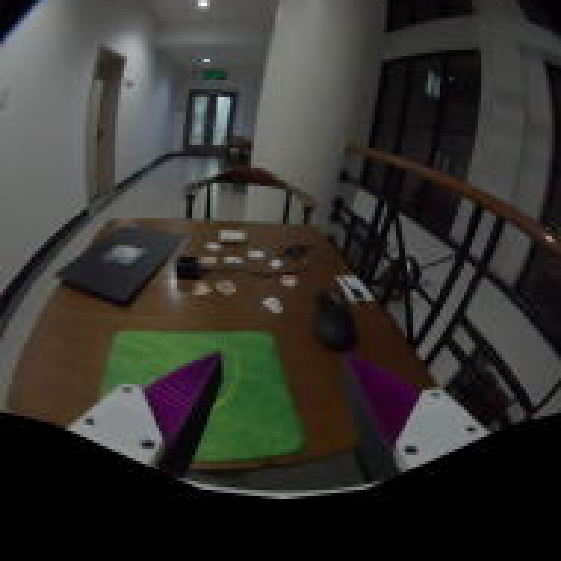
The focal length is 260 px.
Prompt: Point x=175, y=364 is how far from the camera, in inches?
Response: Its depth is about 12.9 inches.

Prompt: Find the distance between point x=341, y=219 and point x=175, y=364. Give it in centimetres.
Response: It comes to 153.0 centimetres.

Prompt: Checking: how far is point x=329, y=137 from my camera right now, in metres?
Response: Approximately 1.392 metres.

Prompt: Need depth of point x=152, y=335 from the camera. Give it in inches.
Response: 14.3 inches or so.

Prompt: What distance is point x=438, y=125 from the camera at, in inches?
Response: It's roughly 113.7 inches from the lens.

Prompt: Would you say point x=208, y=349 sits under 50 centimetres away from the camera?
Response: yes

